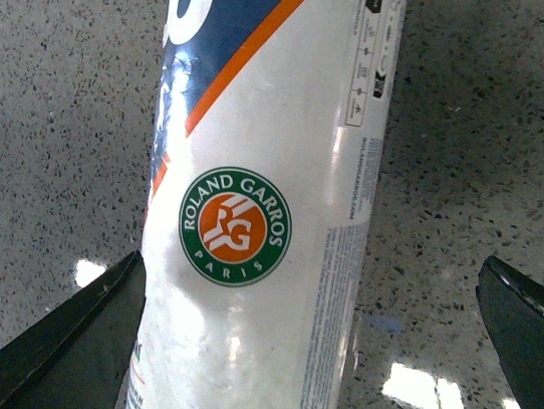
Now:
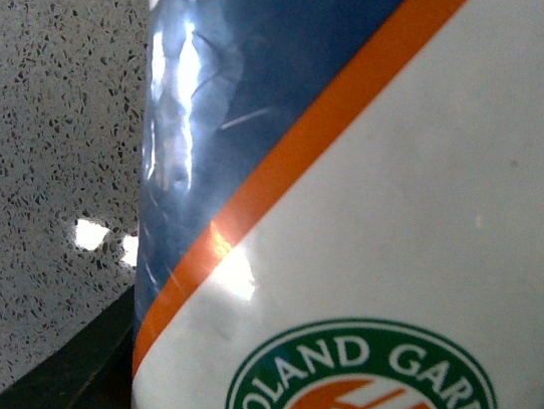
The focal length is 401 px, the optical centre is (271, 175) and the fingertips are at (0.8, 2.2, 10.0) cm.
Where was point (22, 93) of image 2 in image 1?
[76, 115]
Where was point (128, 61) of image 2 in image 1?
[155, 89]
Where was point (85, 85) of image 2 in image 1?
[123, 107]
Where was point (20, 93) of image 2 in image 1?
[74, 115]
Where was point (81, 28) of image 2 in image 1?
[122, 68]
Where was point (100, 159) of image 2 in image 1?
[133, 158]
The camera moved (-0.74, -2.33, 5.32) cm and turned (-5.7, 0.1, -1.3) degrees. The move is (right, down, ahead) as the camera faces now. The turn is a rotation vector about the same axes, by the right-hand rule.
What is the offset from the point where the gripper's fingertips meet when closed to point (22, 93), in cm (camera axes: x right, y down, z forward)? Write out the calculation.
In image 1: (76, 115)
Lens distortion: small
Without the rotation = (76, 115) rotated by (5.7, -0.1, 1.3) degrees = (73, 69)
Disparity in x = 73 − 22 = 51 px
Pixels from centre = 73 − 271 = -198 px
Depth = (focal length × move right − pixels from centre × move ahead) ÷ disparity = (401 × (-0.74) − (-198) × 5.32) ÷ 51 = (-296.74 − (-1053.36)) ÷ 51 = 756.62 ÷ 51 = 14.8 cm
Right of the camera = (x − centre x) × depth ÷ focal length = (22 − 271) × 14.8 ÷ 401 = -9.2 cm
Down from the camera = (y − centre y) × depth ÷ focal length = (93 − 175) × 14.8 ÷ 401 = -3.0 cm
Offset = (right, down, depth) − fingertips = (-9.2, -3.0, 14.8) − (0.8, 2.2, 10.0) = (-10.0, -5.2, 4.8) cm
Between the fingers? no
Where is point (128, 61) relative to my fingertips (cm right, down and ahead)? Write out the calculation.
In image 1: (155, 89)
Lens distortion: small
Without the rotation = (155, 89) rotated by (5.7, -0.1, 1.3) degrees = (154, 43)
Disparity in x = 154 − 128 = 26 px
Pixels from centre = 154 − 271 = -117 px
Depth = (focal length × move right − pixels from centre × move ahead) ÷ disparity = (401 × (-0.74) − (-117) × 5.32) ÷ 26 = (-296.74 − (-622.44)) ÷ 26 = 325.7 ÷ 26 = 12.5 cm
Right of the camera = (x − centre x) × depth ÷ focal length = (128 − 271) × 12.5 ÷ 401 = -4.5 cm
Down from the camera = (y − centre y) × depth ÷ focal length = (61 − 175) × 12.5 ÷ 401 = -3.6 cm
Offset = (right, down, depth) − fingertips = (-4.5, -3.6, 12.5) − (0.8, 2.2, 10.0) = (-5.3, -5.8, 2.5) cm
Between the fingers? no
